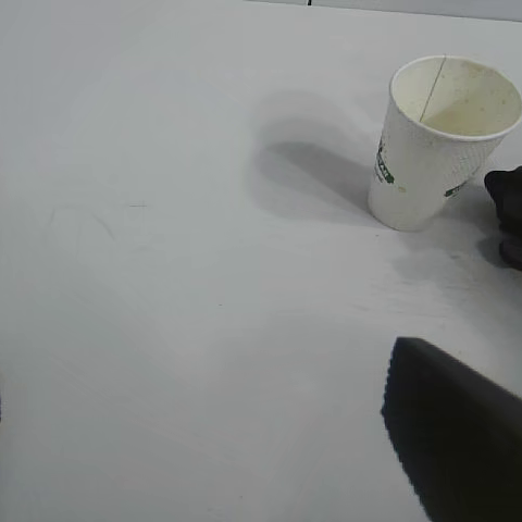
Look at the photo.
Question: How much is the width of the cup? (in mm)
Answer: 78

